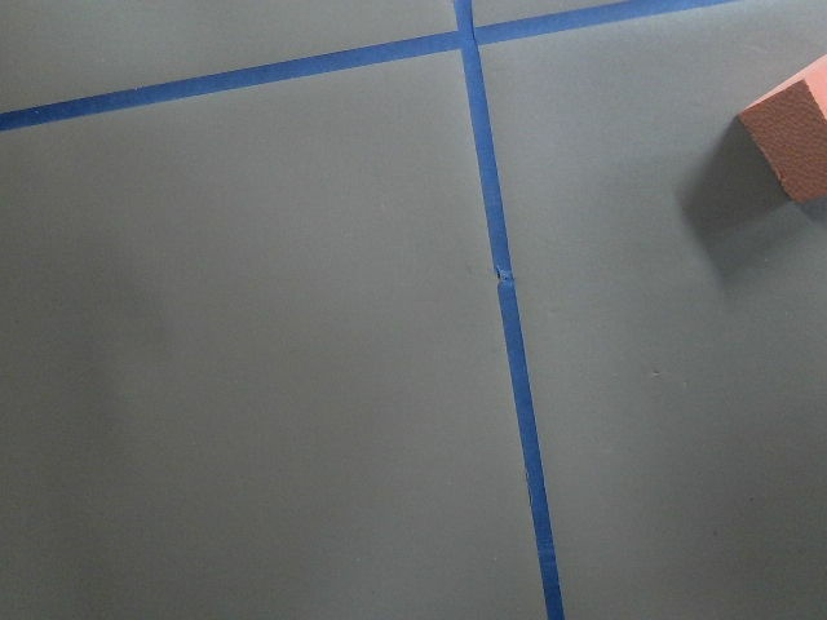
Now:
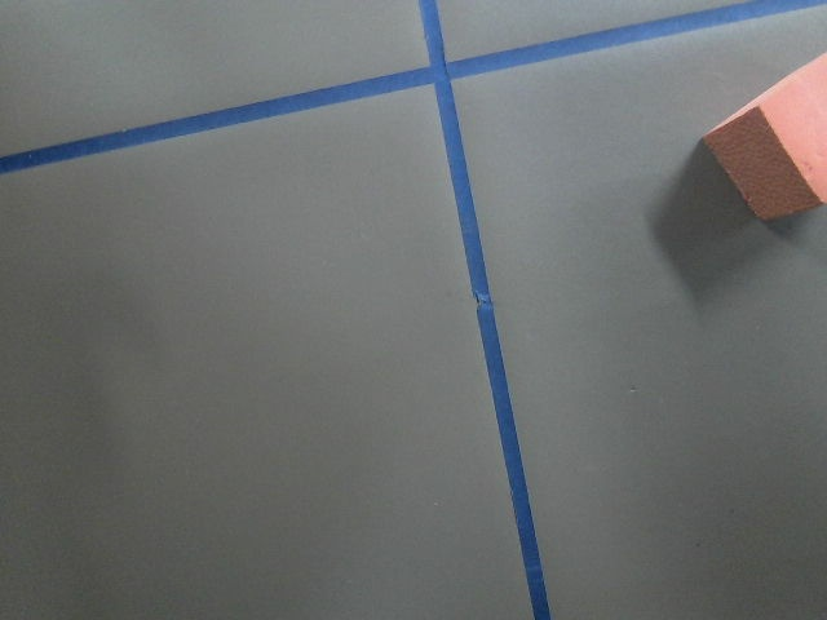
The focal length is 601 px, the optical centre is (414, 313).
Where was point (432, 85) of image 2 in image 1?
[458, 51]
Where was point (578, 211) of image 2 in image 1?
[606, 186]
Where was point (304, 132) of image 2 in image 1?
[323, 95]
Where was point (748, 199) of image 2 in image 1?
[783, 179]
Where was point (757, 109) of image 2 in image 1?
[801, 83]
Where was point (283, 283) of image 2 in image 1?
[298, 253]
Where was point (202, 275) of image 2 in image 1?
[213, 242]
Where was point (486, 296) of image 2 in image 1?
[508, 272]
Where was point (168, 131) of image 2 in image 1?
[182, 90]
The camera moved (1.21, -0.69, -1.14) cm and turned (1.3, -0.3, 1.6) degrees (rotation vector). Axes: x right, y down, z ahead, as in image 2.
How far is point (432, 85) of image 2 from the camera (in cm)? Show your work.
Same point in image 1: (458, 51)
Lens distortion: small
Corrected for the turn = (458, 51) rotated by (-1.3, 0.3, -1.6) degrees = (454, 66)
Parallax in x = 454 - 432 = 22 px
Pixels from centre = 454 - 414 = 40 px
Depth = (focal length * move right - pixels from centre * move ahead) / parallax = (601 * 1.21 - 40 * (-1.14)) / 22 = (727.21 - (-45.6)) / 22 = 772.81 / 22 = 35.1 cm
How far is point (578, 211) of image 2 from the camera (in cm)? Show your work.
Same point in image 1: (606, 186)
Lens distortion: small
Corrected for the turn = (606, 186) rotated by (-1.3, 0.3, -1.6) degrees = (605, 195)
Parallax in x = 605 - 578 = 27 px
Pixels from centre = 605 - 414 = 191 px
Depth = (focal length * move right - pixels from centre * move ahead) / parallax = (601 * 1.21 - 191 * (-1.14)) / 27 = (727.21 - (-217.74)) / 27 = 944.95 / 27 = 35.0 cm
